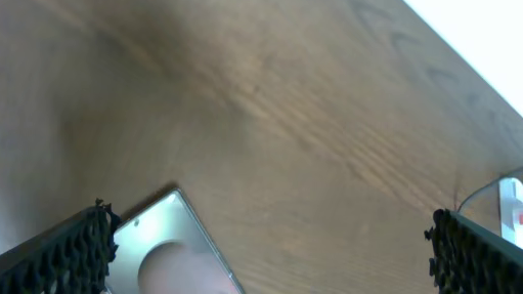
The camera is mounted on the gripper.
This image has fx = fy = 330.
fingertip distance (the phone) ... 8.3in.
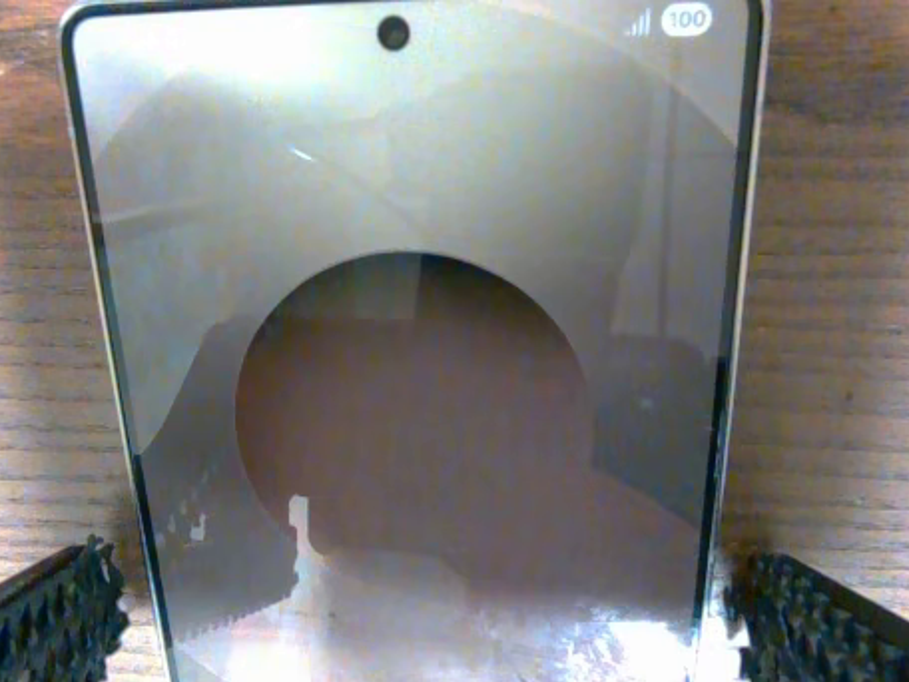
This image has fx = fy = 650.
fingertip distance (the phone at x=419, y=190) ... 2.3in.
